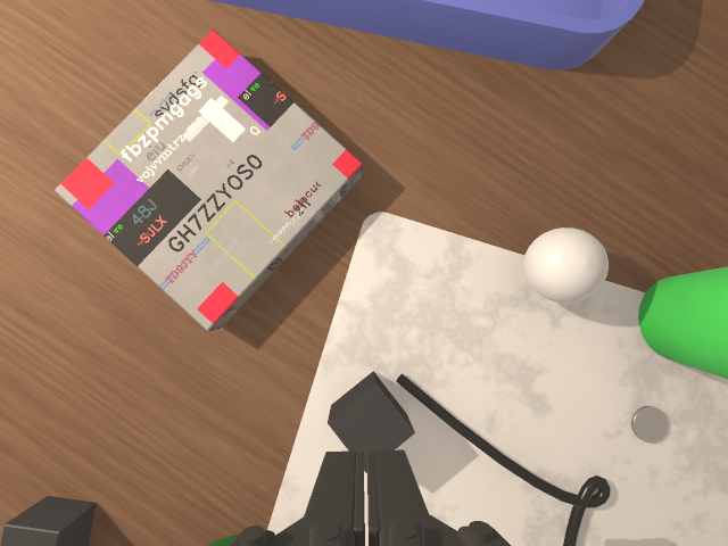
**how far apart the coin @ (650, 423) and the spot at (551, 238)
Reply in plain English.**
The coin @ (650, 423) and the spot at (551, 238) sit about 5.0 inches from each other.

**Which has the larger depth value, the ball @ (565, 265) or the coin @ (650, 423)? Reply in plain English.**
As for the ball @ (565, 265) and the coin @ (650, 423), the farther away is the coin.

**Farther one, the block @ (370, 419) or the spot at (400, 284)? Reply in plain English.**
In terms of distance to the camera, between the block @ (370, 419) and the spot at (400, 284) the larger belongs to the spot at (400, 284).

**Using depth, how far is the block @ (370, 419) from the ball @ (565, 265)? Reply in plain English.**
The estimated distance from the ball @ (565, 265) to the block @ (370, 419) is 4.8 inches.

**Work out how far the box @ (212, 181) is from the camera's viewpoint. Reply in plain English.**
The range from the camera to the box @ (212, 181) is 7.9 inches.

